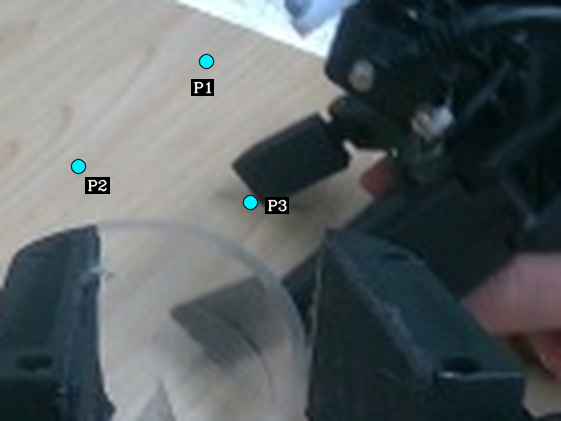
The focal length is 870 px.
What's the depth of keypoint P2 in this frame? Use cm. about 35.1 centimeters
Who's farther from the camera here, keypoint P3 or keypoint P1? keypoint P1
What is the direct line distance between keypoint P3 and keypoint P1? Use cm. about 9.9 centimeters
